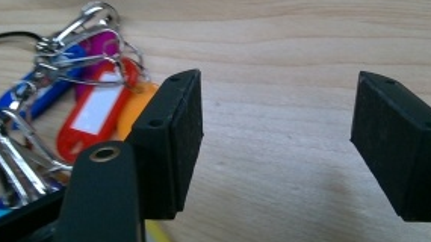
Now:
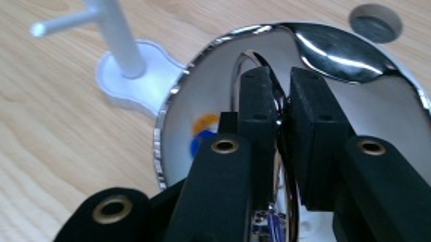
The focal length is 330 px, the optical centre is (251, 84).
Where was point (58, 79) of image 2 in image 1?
out of view
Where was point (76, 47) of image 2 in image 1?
out of view
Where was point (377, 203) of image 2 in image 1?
on the gripper
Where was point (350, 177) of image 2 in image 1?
on the gripper
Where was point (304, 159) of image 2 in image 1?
on the gripper
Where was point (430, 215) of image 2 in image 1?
on the gripper
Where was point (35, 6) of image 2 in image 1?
out of view
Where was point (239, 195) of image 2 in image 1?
on the gripper
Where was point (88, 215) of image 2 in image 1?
on the gripper
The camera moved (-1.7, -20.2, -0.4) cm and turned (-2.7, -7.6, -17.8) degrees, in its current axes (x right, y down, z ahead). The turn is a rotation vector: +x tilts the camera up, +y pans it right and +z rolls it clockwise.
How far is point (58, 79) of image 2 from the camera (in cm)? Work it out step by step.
Match in image 1: out of view, so can't triangulate
Depth ≈ 27.7 cm
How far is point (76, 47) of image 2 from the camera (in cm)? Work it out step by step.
Match in image 1: out of view, so can't triangulate
Depth ≈ 29.5 cm
